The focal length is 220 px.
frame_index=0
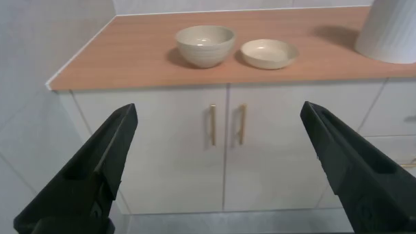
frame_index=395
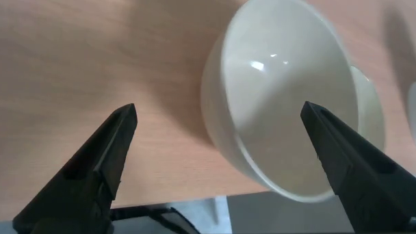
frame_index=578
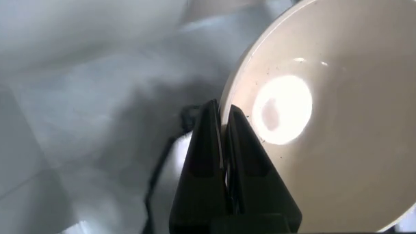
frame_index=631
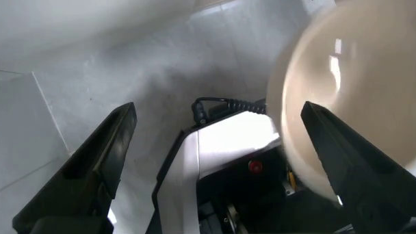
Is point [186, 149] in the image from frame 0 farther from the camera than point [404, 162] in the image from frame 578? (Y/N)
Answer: Y
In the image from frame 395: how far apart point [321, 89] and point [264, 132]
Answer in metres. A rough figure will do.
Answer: around 0.06 meters
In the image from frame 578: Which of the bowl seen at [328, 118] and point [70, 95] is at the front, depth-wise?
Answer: the bowl seen at [328, 118]
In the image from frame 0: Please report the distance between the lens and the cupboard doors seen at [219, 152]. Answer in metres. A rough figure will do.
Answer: around 0.70 meters
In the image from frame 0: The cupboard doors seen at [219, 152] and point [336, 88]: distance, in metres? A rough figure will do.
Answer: around 0.37 meters
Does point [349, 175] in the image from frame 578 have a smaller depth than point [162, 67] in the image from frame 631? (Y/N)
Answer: Y
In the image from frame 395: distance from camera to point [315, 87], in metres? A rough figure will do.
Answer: around 0.20 meters
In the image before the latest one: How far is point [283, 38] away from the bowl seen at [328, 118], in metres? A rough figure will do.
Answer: around 0.08 meters
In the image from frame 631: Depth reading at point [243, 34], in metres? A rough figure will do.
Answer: around 0.66 meters
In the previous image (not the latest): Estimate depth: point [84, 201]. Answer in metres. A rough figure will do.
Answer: around 0.64 meters
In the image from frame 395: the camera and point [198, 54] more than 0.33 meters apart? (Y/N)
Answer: N
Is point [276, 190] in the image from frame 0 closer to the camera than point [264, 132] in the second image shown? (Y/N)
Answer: N
